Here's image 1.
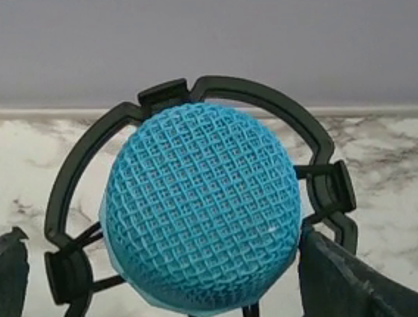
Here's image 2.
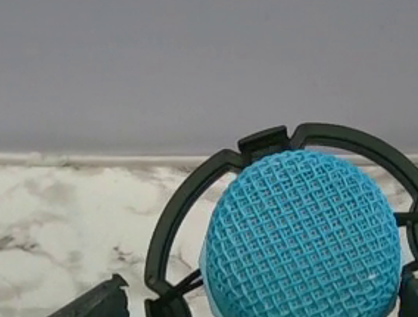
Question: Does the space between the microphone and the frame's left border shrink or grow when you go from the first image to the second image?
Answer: grow

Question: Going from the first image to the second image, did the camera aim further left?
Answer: yes

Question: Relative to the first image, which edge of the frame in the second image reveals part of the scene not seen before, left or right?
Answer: left

